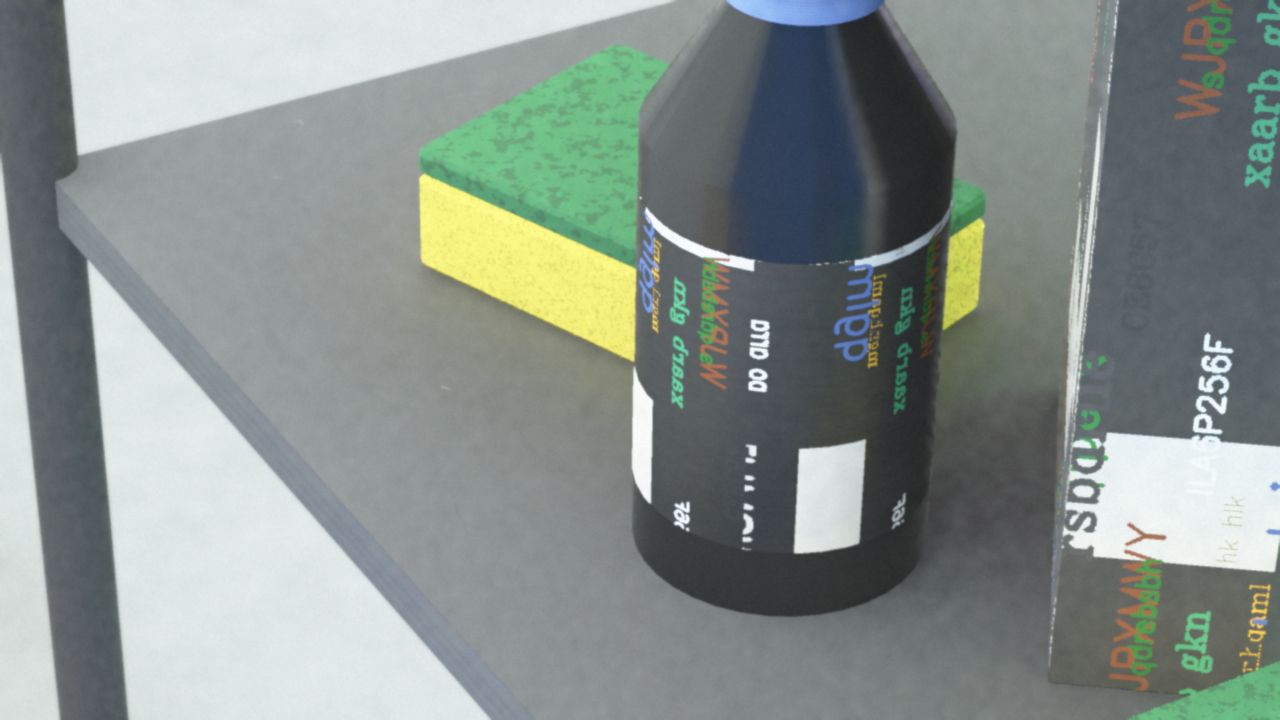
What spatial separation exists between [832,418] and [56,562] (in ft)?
0.934

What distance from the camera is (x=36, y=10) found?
730 millimetres

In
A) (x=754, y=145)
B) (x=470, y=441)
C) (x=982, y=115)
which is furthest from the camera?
(x=982, y=115)

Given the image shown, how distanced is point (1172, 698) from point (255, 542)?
1.689 metres

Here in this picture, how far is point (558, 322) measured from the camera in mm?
700

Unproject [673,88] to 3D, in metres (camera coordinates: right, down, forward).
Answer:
(0.006, -0.049, 0.585)

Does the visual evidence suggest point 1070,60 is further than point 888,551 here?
Yes

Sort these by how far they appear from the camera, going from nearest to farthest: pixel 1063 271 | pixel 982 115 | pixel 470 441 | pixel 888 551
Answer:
pixel 888 551
pixel 470 441
pixel 1063 271
pixel 982 115

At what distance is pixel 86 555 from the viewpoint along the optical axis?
0.811 metres

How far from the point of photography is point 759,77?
571 millimetres

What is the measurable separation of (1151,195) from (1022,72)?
26.4 cm

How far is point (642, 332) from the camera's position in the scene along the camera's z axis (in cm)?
60.9

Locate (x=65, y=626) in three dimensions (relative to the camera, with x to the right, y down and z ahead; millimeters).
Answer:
(-144, 67, 823)

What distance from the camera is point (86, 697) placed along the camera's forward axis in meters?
0.835

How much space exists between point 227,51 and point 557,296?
2.203 meters

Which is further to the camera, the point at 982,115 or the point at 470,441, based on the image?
the point at 982,115

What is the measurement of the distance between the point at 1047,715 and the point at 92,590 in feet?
1.005

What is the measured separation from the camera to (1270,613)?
62.2cm

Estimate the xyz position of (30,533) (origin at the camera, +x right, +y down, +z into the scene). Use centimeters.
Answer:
(-42.0, 11.9, 225.4)

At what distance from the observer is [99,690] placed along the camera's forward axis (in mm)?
834

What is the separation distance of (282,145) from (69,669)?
155 millimetres

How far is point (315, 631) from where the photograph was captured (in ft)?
7.107

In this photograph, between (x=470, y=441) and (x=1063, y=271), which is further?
(x=1063, y=271)
